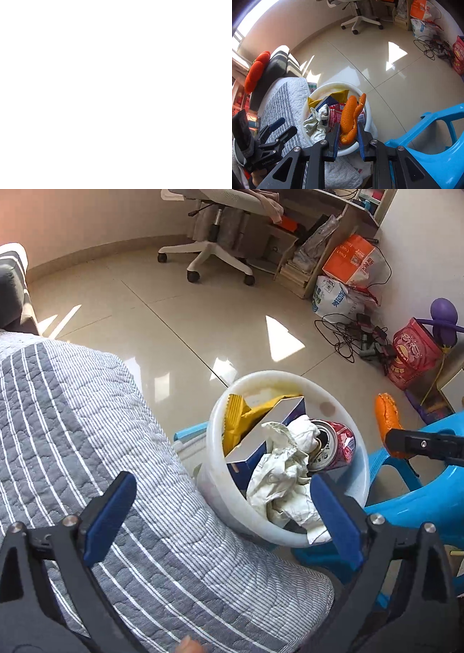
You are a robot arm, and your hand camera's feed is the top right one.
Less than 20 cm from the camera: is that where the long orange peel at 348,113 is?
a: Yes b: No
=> a
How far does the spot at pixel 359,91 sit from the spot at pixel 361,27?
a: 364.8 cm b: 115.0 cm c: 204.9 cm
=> b
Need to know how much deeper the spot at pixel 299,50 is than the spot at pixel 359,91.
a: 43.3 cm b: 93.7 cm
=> b
